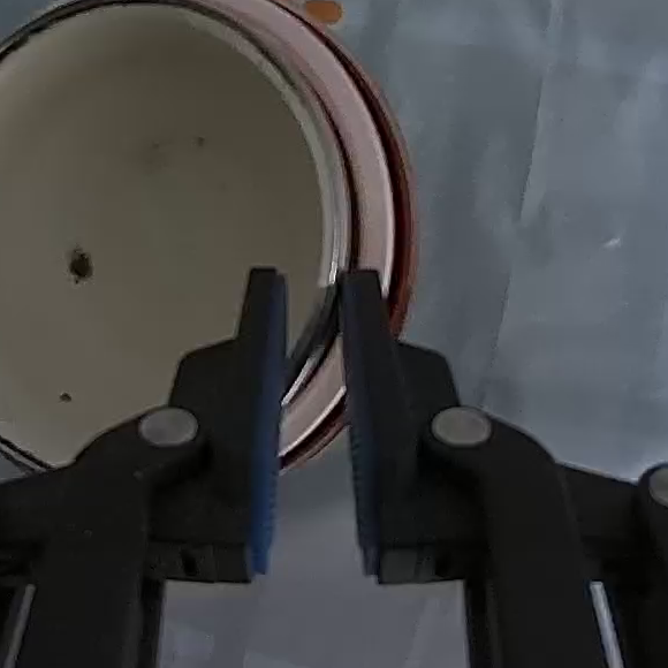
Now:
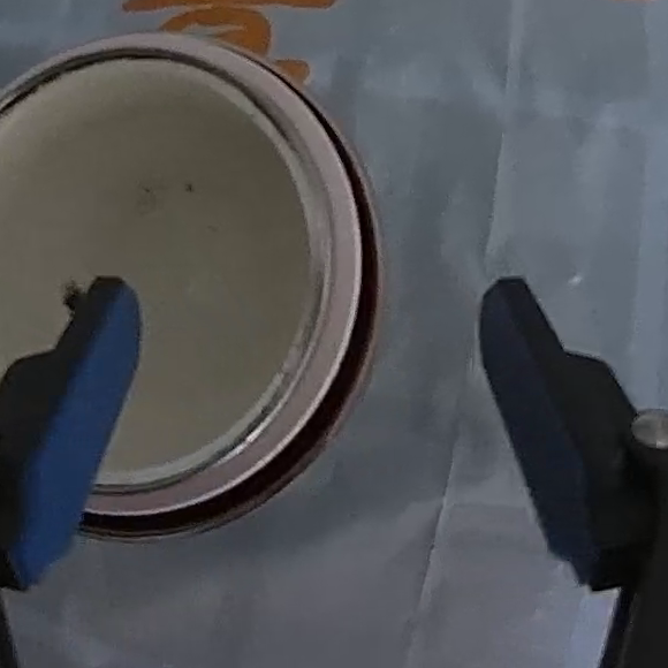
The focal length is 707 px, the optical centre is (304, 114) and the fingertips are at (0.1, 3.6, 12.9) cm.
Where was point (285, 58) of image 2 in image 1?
out of view
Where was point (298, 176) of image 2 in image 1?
[309, 131]
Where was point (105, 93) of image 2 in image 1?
[102, 42]
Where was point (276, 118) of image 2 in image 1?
[286, 68]
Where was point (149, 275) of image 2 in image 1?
[158, 235]
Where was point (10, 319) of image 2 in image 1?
[10, 283]
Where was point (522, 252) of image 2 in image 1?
[558, 211]
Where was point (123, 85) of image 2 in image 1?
[121, 33]
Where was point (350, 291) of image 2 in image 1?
[378, 249]
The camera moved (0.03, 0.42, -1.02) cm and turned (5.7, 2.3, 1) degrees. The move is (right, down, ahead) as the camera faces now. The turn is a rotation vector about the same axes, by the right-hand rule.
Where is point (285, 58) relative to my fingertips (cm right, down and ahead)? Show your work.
Same point in image 1: out of view, so can't triangulate
Depth by eye ≈ 24.5 cm
Right of the camera = (x − centre x) × depth / focal length = (285 − 304) × 24.5 / 707 = -0.7 cm
Down from the camera = (y − centre y) × depth / focal length = (58 − 114) × 24.5 / 707 = -1.9 cm
From the fingertips = (right, down, depth) − fingertips = (-0.7, -1.9, 24.5) − (0.1, 3.6, 12.9) = (-0.8, -5.5, 11.6) cm
If I closed now, would that point be between the fingertips? no
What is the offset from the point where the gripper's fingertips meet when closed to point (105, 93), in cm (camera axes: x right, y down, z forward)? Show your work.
Same point in image 1: (102, 42)
Lens distortion: too large to triangulate
Depth by eye ≈ 18.3 cm
Right of the camera ≈ -5.3 cm
Down from the camera ≈ -0.5 cm
From the fingertips = (right, down, depth) − fingertips = (-5.3, -0.5, 18.3) − (0.1, 3.6, 12.9) = (-5.4, -4.1, 5.4) cm
If I closed now, would that point be between the fingertips? no
